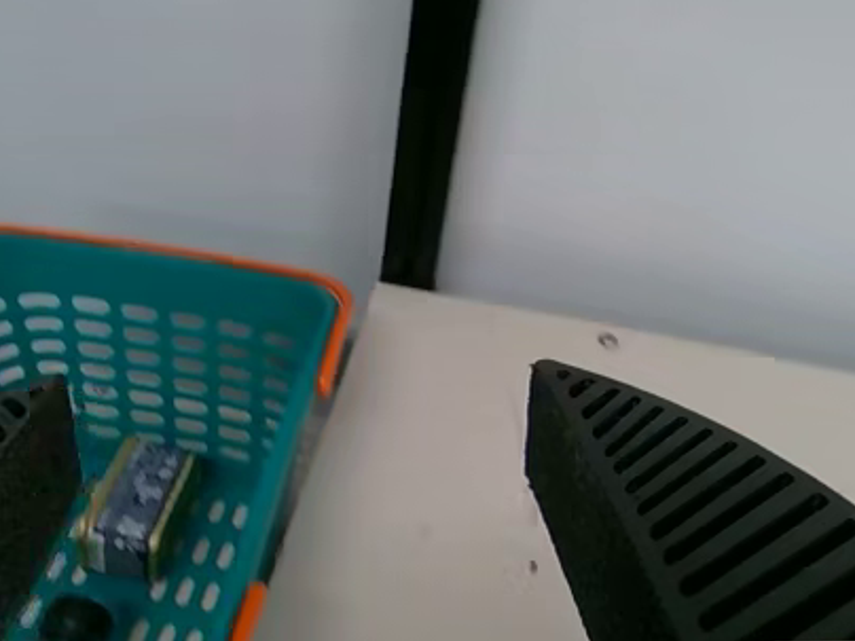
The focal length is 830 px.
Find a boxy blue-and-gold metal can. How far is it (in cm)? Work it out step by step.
Location: (140, 506)
Edge pixels: (108, 574), (161, 441)
Apparent size = √((161 - 108)² + (574 - 441)²) = 143 px
Real size ≈ 9.9 cm
Depth = focal length · real size / apparent size = 830 · 9.9 / 143 = 57.5 cm
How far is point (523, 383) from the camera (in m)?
0.542
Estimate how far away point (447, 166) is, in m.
0.555
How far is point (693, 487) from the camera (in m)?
0.097
